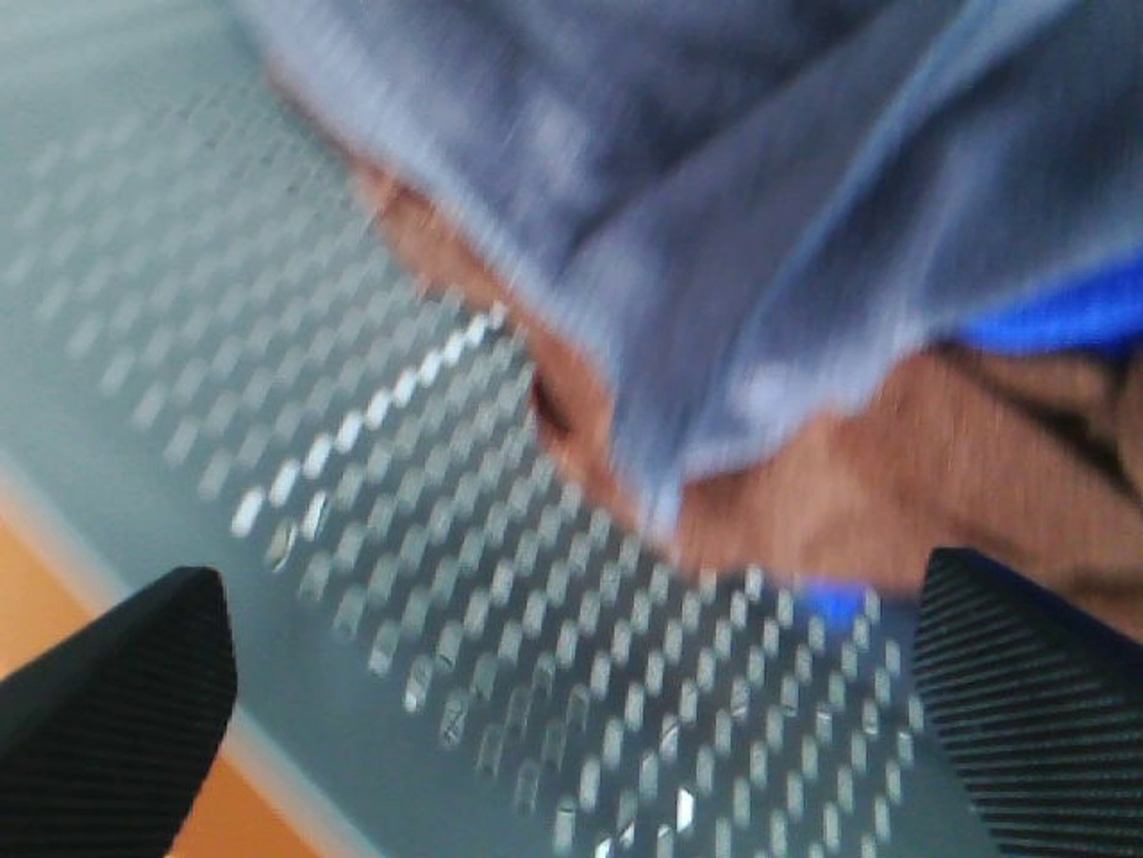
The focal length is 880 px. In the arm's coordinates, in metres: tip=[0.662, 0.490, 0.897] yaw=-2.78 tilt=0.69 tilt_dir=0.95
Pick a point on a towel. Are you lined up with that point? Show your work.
Towel: pixel (715, 215)
Going straight down, the gripper lands at: (696, 460)
Error right in the image ≈ -0.018 m, ignoring height (the point only appears right of the landing spot because of the viewpoint)
Error up in the image ≈ 0.022 m
Image right, in the arm's axes = (cos(yaw), sin(yaw)) = (cos(-2.78), sin(-2.78)) = (-0.935, -0.354)
Image up, in the arm's axes = (-sin(yaw), cos(yaw)) = (0.354, -0.935)
Move = error right × image right + error up × image up = -0.018 × (-0.935, -0.354) + 0.022 × (0.354, -0.935) = (0.025, -0.014) m
Target = tip + move = (0.662, 0.490) + (0.025, -0.014) = (0.687, 0.476) m
Length of the move = √(0.025² + (-0.014)²) = 0.029 m
Lined up (within 0.02 m)? 0.029 ≥ 0.02, so no
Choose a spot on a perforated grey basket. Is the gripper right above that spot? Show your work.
Perforated grey basket: pixel (447, 590)
Going straight down, the gripper lands at: (696, 460)
Error right in the image ≈ -0.059 m
Error up in the image ≈ -0.082 m
Image right, in the arm's axes = (cos(yaw), sin(yaw)) = (cos(-2.78), sin(-2.78)) = (-0.935, -0.354)
Image up, in the arm's axes = (-sin(yaw), cos(yaw)) = (0.354, -0.935)
Move = error right × image right + error up × image up = -0.059 × (-0.935, -0.354) + (-0.082) × (0.354, -0.935) = (0.026, 0.098) m
Target = tip + move = (0.662, 0.490) + (0.026, 0.098) = (0.688, 0.588) m
Length of the move = √(0.026² + 0.098²) = 0.101 m
Lined up (within 0.02 m)? 0.101 ≥ 0.02, so no
